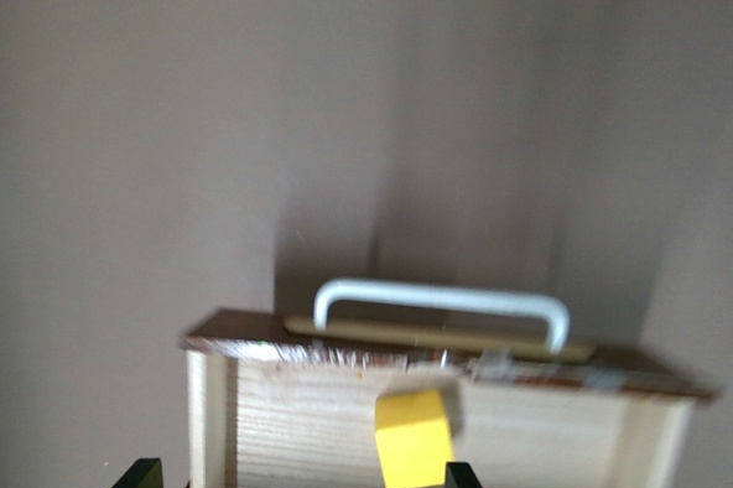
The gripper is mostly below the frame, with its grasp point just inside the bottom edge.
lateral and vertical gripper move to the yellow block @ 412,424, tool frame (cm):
right 6, down 5
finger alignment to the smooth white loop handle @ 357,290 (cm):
right 2, up 5
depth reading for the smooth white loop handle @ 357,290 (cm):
32
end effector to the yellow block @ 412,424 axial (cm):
17
